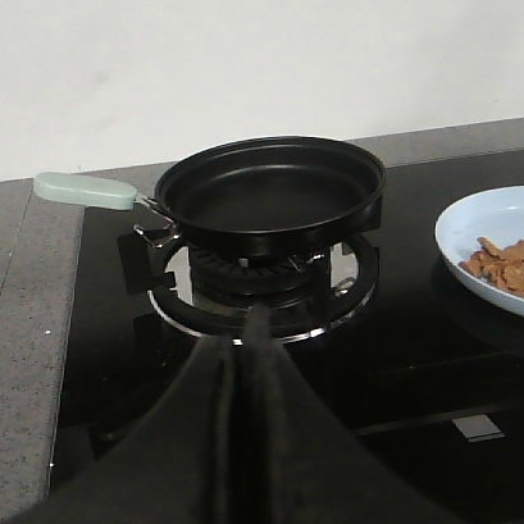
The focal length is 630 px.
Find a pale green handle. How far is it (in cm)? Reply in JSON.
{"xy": [60, 187], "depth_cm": 39.6}
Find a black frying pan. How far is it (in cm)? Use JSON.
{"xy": [268, 196], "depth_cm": 49.1}
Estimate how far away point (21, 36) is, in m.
0.63
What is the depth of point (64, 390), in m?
0.40
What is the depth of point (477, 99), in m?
0.76
